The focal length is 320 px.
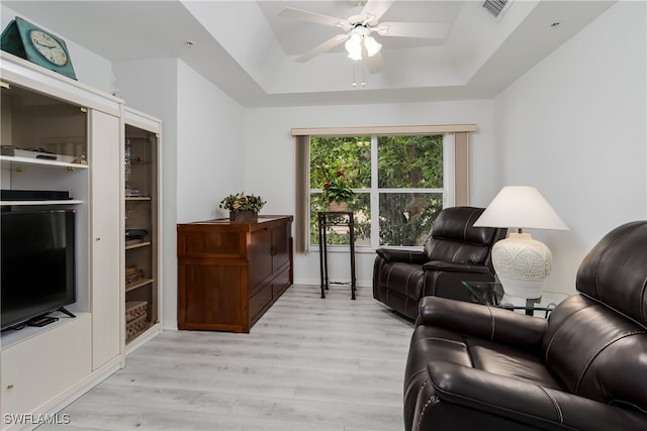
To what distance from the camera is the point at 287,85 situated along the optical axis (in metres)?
3.73

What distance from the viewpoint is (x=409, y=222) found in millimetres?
4297

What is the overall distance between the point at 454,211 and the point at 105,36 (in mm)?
3431

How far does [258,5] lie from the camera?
272cm

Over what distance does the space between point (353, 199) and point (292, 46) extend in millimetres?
1859

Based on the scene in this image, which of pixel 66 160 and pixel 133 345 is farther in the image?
pixel 133 345

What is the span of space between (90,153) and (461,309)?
226 cm

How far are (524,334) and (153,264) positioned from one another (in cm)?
266

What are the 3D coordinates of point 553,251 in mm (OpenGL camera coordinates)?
(1941, -307, -2734)

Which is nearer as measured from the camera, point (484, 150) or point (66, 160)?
point (66, 160)

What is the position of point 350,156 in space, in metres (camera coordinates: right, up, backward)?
(0.36, 0.79, -4.38)

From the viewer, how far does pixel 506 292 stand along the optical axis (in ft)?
6.66

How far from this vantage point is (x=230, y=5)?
2.45m

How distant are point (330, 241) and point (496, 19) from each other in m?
2.96

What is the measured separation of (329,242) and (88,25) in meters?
3.24

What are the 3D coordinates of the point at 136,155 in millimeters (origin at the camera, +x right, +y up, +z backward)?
(-1496, 478, -2598)

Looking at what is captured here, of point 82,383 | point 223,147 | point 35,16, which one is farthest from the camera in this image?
point 223,147

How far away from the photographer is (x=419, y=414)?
103 centimetres

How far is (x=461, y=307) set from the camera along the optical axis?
64.8 inches

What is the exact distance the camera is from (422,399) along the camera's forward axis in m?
1.04

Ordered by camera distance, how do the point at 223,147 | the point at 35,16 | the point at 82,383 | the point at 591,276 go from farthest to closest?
the point at 223,147
the point at 35,16
the point at 82,383
the point at 591,276

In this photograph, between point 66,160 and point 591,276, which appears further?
point 66,160

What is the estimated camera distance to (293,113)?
430cm
